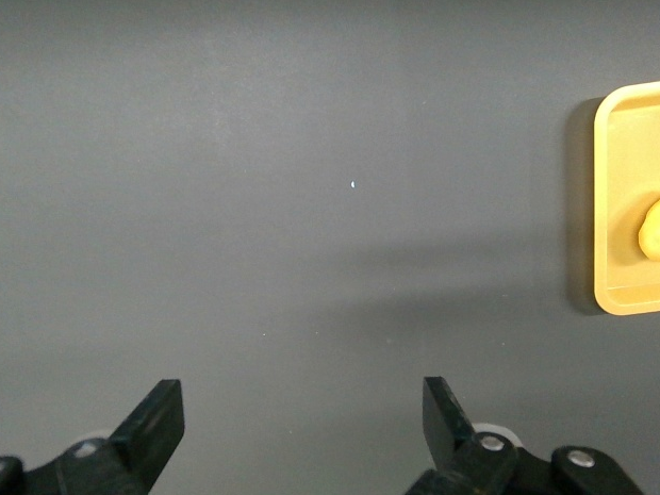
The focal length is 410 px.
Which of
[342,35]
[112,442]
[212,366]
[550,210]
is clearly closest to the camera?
[112,442]

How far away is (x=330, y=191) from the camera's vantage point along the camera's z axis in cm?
48.5

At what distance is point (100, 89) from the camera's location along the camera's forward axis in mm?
462

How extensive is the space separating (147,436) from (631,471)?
0.686 metres

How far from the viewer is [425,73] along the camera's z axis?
460 millimetres

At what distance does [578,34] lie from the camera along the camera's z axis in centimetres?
45.2

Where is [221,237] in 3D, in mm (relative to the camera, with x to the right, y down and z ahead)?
(-129, -11, 495)

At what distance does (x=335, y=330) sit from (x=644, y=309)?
37.3 centimetres

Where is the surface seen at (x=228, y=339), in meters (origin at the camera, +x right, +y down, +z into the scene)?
(-0.128, 0.116, 0.520)

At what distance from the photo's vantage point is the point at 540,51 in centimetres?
45.5

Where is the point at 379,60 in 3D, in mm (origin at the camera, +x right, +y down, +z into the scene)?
(55, -208, 457)

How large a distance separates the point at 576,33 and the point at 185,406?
2.120 ft

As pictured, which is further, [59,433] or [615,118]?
[59,433]

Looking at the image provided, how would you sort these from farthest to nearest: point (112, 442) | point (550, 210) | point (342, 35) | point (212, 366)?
point (212, 366) → point (550, 210) → point (342, 35) → point (112, 442)

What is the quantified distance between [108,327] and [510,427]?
54.0cm

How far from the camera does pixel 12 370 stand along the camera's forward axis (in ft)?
1.733

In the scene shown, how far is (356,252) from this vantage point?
1.637ft

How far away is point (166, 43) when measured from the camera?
17.83 inches

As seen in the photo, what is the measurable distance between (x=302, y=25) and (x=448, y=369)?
0.448m

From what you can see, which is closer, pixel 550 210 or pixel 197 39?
pixel 197 39

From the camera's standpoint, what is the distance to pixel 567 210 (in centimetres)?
49.0

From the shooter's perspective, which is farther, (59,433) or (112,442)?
(59,433)

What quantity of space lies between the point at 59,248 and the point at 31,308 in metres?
0.088
